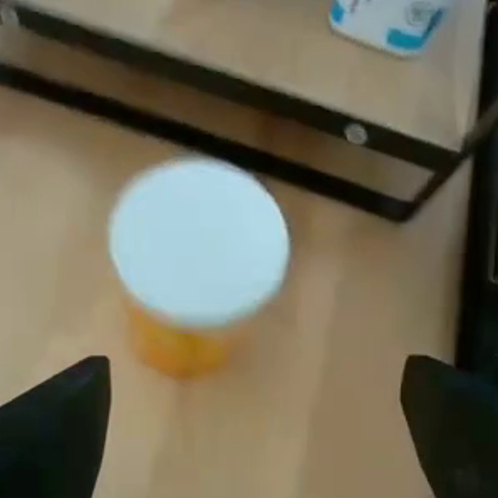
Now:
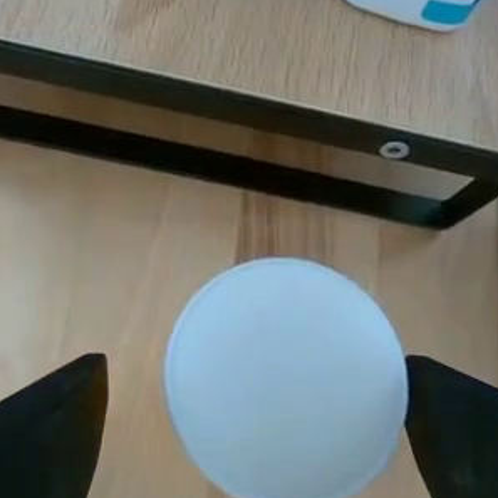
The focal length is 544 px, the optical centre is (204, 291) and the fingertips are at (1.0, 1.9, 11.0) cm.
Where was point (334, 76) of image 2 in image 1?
[316, 76]
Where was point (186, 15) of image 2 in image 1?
[215, 23]
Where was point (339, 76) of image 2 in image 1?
[320, 77]
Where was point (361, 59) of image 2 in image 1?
[338, 68]
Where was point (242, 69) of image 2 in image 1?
[248, 62]
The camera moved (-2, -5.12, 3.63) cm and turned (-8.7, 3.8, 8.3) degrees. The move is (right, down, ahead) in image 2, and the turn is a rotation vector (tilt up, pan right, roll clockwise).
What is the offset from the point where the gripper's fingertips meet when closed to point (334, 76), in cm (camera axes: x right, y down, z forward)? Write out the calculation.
Match in image 1: (316, 76)
Lens distortion: small
Corrected for the turn = (316, 76) rotated by (8.7, -3.8, -8.3) degrees = (246, -36)
Disparity in y = -36 − 76 = -112 px
Pixels from centre = -36 − 291 = -327 px
Depth = (focal length × move down − pixels from centre × move ahead) / disparity = (544 × (-5.12) − (-327) × 3.63) / (-112) = (-2785.28 − (-1187.01)) / (-112) = -1598.27 / (-112) = 14.3 cm
Right of the camera = (x − centre x) × depth / focal length = (334 − 204) × 14.3 / 544 = 3.4 cm
Down from the camera = (y − centre y) × depth / focal length = (76 − 291) × 14.3 / 544 = -5.7 cm
From the fingertips = (right, down, depth) − fingertips = (3.4, -5.7, 14.3) − (1.0, 1.9, 11.0) = (2.4, -7.6, 3.3) cm
Between the fingers? no
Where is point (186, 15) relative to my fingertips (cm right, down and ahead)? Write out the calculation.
Match in image 1: (215, 23)
Lens distortion: small
Corrected for the turn = (215, 23) rotated by (8.7, -3.8, -8.3) degrees = (129, -86)
Disparity in y = -86 − 15 = -101 px
Pixels from centre = -86 − 291 = -377 px
Depth = (focal length × move down − pixels from centre × move ahead) / disparity = (544 × (-5.12) − (-377) × 3.63) / (-101) = (-2785.28 − (-1368.51)) / (-101) = -1416.77 / (-101) = 14.0 cm
Right of the camera = (x − centre x) × depth / focal length = (186 − 204) × 14.0 / 544 = -0.5 cm
Down from the camera = (y − centre y) × depth / focal length = (15 − 291) × 14.0 / 544 = -7.1 cm
From the fingertips = (right, down, depth) − fingertips = (-0.5, -7.1, 14.0) − (1.0, 1.9, 11.0) = (-1.5, -9.0, 3.0) cm
Between the fingers? no
